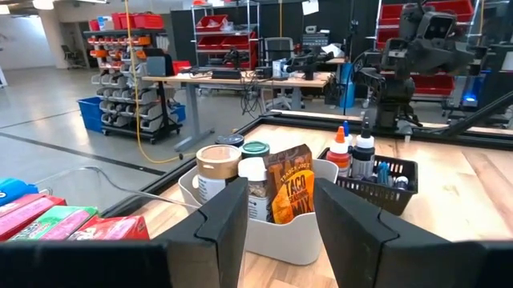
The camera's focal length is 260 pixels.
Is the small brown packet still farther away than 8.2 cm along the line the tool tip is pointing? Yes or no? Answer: yes
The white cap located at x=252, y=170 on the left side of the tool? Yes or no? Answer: yes
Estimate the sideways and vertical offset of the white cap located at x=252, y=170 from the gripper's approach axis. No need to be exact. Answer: left: 2 cm; down: 7 cm
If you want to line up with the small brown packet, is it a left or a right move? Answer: right
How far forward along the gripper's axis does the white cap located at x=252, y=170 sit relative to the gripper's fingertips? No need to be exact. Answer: 18 cm
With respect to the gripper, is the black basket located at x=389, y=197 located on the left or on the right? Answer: right
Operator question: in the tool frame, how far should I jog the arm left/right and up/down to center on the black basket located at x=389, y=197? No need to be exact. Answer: right: 18 cm; down: 14 cm
